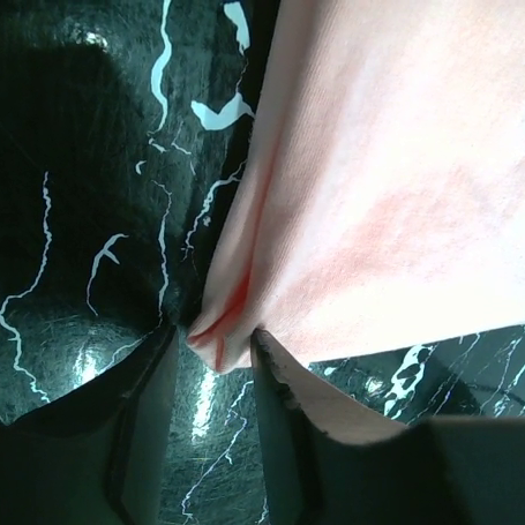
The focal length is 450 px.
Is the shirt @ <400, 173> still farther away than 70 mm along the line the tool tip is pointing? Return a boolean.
False
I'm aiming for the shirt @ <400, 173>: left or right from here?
Right
